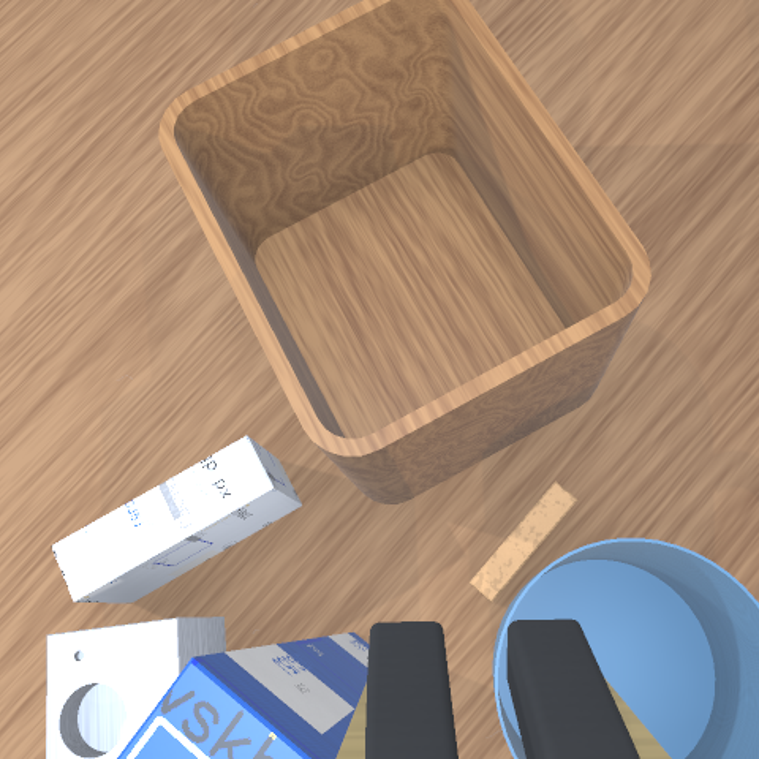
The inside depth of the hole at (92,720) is 15mm.
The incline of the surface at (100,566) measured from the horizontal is 0 degrees.
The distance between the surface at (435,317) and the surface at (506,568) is 129mm.
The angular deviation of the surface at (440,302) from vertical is 90 degrees.
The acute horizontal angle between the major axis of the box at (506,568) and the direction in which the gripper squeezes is 47 degrees.
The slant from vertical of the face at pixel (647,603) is 90 degrees.
